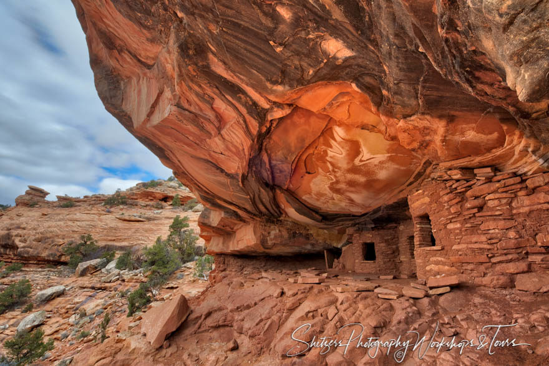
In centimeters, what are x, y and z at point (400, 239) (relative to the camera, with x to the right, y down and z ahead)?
(262, 118, 562)

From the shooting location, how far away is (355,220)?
6039 millimetres

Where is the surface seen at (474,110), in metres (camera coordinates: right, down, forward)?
(1.94, -0.70, 2.62)

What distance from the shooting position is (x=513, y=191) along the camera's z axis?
2.97m

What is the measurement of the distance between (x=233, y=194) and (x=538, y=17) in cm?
515

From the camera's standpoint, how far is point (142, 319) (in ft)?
14.4

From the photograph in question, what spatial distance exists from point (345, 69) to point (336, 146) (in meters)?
1.64

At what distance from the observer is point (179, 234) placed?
43.9ft

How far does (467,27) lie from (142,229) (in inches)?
708

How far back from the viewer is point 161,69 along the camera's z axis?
3.70m

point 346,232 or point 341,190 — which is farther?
point 346,232

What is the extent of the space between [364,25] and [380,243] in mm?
4707

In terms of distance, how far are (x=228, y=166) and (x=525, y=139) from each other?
13.1 ft

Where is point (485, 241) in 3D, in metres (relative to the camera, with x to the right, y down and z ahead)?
(2.33, 0.65, 2.99)

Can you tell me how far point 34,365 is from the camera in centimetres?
580

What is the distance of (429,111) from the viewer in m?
2.72

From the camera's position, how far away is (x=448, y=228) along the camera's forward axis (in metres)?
3.41

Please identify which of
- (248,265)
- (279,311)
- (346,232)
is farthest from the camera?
(248,265)

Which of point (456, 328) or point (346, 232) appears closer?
point (456, 328)

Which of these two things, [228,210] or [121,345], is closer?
[121,345]

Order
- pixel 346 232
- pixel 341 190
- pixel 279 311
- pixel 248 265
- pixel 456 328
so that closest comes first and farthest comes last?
pixel 456 328 → pixel 279 311 → pixel 341 190 → pixel 346 232 → pixel 248 265

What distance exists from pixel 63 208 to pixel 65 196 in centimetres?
467

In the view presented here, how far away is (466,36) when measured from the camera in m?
1.51
